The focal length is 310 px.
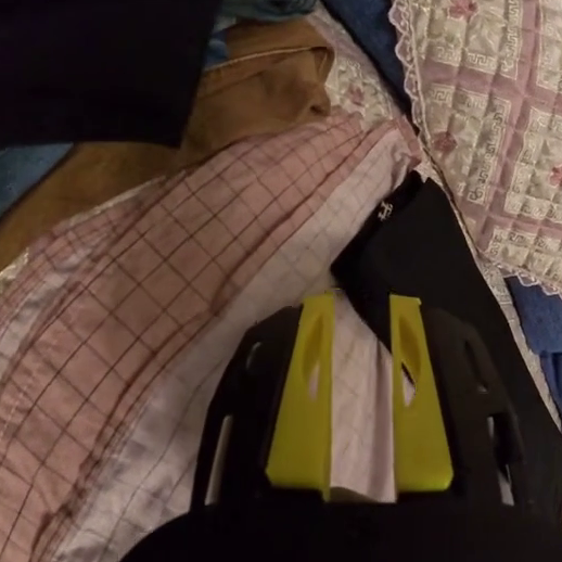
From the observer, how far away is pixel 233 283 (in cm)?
33.4

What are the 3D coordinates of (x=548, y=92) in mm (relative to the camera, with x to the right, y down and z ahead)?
(585, -473, 456)

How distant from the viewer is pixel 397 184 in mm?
593

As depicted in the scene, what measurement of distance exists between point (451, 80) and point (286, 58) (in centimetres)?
42.1

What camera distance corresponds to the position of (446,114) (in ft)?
2.066

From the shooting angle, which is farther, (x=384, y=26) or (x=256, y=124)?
(x=384, y=26)

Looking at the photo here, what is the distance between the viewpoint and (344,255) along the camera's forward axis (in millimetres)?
446

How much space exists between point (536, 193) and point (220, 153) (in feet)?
2.504

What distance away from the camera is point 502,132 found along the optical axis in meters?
0.568

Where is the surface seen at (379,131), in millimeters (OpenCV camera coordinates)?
(201, -337, 617)

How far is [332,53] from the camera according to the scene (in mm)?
512

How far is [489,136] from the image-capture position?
1.940ft

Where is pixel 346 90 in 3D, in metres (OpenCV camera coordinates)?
(0.125, -0.436, 0.619)

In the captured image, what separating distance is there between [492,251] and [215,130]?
79.0 centimetres

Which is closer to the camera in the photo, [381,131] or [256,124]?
[256,124]

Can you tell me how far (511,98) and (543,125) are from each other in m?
0.105

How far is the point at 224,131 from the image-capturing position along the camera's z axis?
38.3 cm

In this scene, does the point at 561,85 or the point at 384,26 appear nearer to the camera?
the point at 561,85

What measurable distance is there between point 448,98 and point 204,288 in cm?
71.2

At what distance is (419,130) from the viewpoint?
2.321 ft

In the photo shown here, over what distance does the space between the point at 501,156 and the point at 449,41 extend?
317 millimetres
